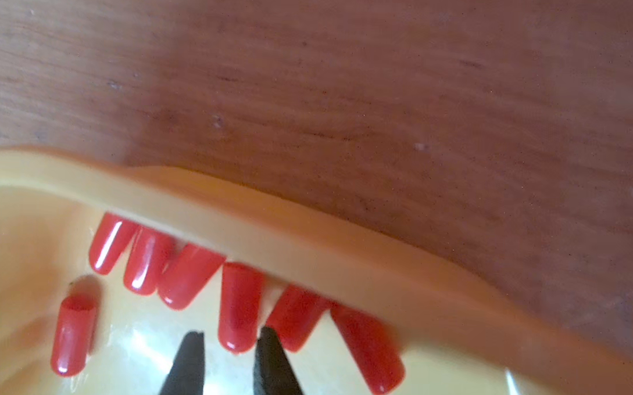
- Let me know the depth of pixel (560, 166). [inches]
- Around 4.4 inches.
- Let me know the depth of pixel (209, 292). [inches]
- Around 4.9 inches.
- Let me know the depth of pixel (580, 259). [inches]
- Around 4.6 inches.
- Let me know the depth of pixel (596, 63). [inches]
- Around 4.2 inches.
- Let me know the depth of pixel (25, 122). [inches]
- Around 4.7 inches.
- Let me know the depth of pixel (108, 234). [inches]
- Around 4.4 inches.
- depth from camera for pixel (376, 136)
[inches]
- I'd estimate 4.5 inches.
